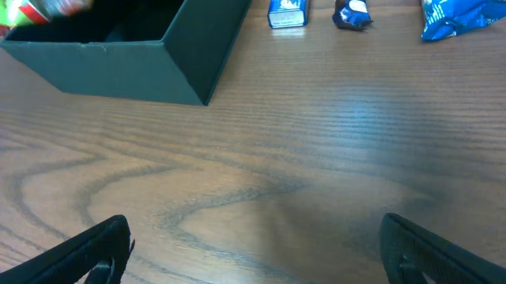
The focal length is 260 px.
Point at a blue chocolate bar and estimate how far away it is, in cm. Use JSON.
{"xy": [287, 15], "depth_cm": 26.3}
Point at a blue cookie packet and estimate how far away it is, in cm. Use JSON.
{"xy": [350, 18], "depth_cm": 23.5}
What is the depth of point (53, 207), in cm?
23.5
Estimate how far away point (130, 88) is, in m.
0.253
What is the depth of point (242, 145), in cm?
21.8
